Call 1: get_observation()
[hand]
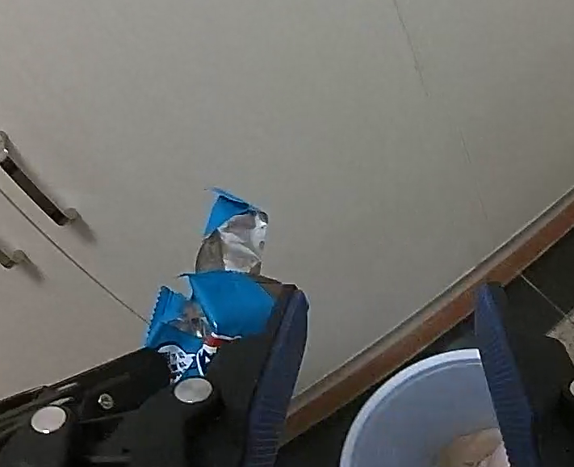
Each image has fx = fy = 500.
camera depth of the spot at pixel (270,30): 385 mm
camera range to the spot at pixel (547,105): 575 mm
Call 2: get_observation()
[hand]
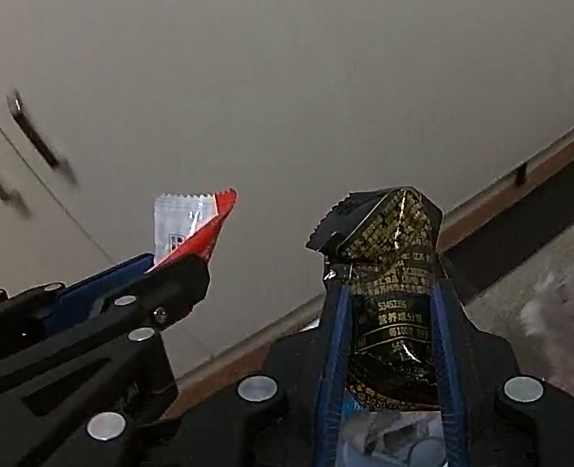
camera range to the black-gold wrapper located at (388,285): 127 mm
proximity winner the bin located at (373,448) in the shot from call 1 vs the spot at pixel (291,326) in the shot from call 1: the spot at pixel (291,326) in the shot from call 1
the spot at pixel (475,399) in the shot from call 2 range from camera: 79 mm
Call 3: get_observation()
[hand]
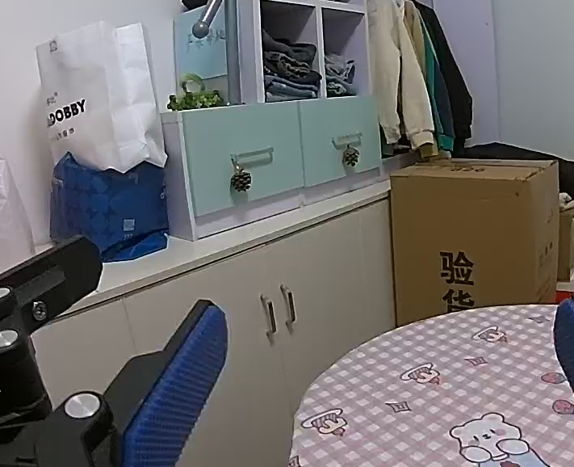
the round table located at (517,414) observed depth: 506 mm
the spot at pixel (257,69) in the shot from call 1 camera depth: 403 mm
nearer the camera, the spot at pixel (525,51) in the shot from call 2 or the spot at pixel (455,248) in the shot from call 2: the spot at pixel (525,51) in the shot from call 2
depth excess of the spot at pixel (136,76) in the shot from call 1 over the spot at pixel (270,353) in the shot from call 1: 268 mm
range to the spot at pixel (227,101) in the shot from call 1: 412 mm
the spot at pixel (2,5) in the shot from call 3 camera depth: 1041 mm
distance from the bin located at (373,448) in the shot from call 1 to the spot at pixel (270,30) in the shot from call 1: 433 mm
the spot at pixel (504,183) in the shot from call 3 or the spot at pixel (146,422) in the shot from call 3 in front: the spot at pixel (146,422) in the shot from call 3
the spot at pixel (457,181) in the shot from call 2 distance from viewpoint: 819 mm
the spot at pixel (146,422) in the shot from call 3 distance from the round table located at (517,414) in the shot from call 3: 539 mm
